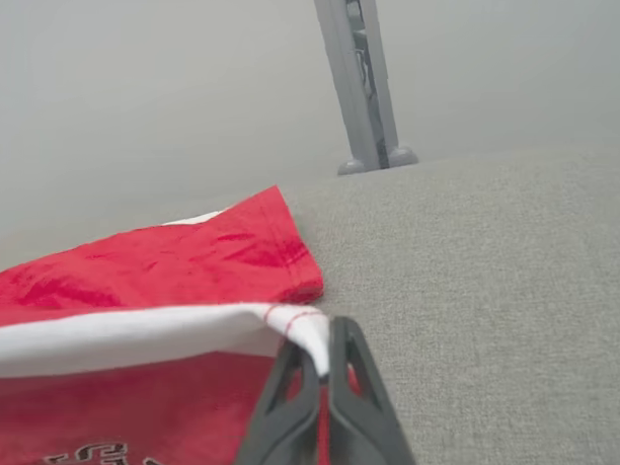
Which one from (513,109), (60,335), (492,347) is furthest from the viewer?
(513,109)

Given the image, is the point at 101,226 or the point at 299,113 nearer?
the point at 101,226

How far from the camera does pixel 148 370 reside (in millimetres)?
138

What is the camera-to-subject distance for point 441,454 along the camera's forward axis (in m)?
0.191

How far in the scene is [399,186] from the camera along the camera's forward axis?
39.4cm

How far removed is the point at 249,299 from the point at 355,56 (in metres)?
0.471

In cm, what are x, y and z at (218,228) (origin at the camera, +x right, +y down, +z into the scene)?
(-6.3, -0.2, 34.6)

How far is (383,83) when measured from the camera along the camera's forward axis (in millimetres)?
681

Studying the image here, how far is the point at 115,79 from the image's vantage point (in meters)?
0.720

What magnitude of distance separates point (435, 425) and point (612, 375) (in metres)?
0.078

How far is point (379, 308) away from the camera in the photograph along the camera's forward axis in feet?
0.880

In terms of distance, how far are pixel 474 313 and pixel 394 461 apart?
0.646 ft

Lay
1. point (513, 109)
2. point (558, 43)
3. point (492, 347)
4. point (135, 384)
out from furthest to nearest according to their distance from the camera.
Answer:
point (513, 109)
point (558, 43)
point (492, 347)
point (135, 384)

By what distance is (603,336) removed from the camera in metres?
0.219

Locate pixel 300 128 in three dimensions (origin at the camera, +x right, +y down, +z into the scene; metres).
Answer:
(-0.014, -0.144, 0.724)

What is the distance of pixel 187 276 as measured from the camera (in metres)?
0.313

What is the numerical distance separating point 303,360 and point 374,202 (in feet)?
0.966

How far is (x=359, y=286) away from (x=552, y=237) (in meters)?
0.114

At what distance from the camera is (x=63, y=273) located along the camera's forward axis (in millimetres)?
330

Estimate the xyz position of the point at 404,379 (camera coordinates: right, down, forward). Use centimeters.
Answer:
(4.4, 6.8, 22.5)

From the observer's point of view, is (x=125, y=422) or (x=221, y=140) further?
(x=221, y=140)

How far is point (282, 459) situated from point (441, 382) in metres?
0.168

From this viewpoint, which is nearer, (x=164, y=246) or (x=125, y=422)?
(x=125, y=422)
